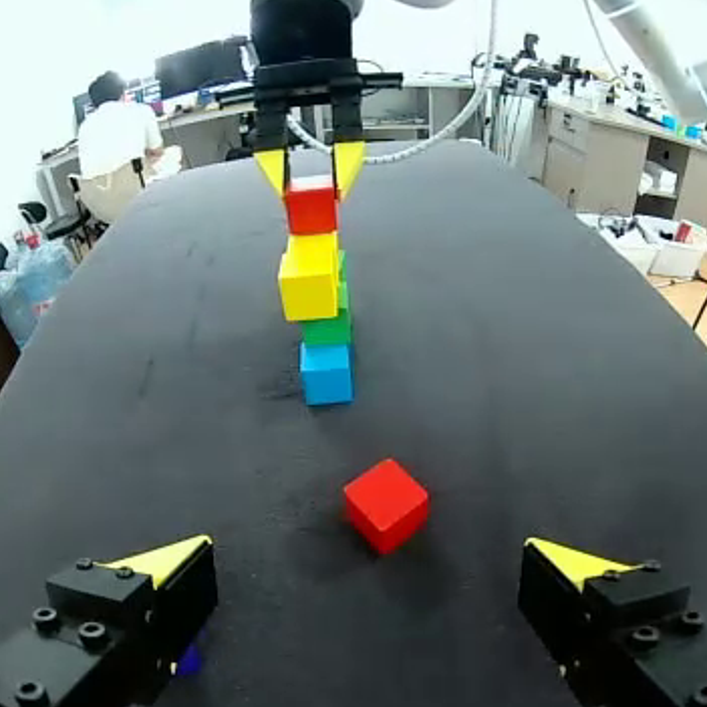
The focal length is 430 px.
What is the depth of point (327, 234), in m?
0.259
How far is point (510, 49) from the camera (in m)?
1.904
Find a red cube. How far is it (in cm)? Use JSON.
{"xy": [309, 198], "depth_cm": 24.1}
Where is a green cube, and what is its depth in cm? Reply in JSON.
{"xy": [331, 331], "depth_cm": 26.3}
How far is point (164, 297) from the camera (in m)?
0.386
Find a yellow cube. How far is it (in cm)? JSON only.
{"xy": [309, 268], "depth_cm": 22.9}
